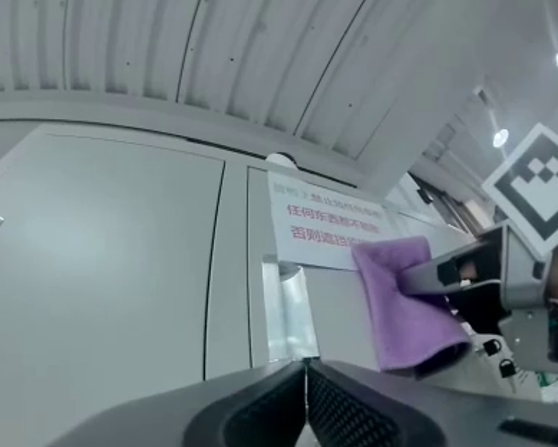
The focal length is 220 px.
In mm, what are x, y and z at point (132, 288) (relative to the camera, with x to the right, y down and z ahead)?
(-106, 43, 138)

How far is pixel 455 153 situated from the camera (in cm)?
354.3

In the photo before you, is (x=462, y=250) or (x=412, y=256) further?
(x=412, y=256)

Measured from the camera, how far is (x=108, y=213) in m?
0.173

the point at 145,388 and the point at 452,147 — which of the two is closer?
the point at 145,388

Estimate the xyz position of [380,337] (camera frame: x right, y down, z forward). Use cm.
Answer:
(9.5, 10.6, 17.2)

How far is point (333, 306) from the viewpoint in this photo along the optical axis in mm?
186

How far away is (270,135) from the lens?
125.2 cm

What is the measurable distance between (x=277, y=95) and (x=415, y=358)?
53.61 inches

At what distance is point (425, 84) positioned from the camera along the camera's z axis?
98.9cm

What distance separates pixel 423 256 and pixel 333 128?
1.349 m

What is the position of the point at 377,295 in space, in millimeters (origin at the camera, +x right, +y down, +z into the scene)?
(99, 71, 196)

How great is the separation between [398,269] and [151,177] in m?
0.280

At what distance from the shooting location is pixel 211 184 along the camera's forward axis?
245 mm

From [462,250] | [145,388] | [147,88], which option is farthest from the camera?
[147,88]

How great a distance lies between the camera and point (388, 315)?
18.4 cm

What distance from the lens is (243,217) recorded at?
0.226 m

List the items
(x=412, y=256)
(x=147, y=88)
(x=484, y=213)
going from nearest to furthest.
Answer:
1. (x=412, y=256)
2. (x=147, y=88)
3. (x=484, y=213)

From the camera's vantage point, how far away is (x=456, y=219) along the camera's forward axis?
3.432 meters

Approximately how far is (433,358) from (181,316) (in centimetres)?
22.9

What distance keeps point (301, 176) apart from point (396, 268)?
0.196 meters

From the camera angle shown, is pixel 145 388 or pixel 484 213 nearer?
pixel 145 388

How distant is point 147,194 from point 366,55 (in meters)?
1.374
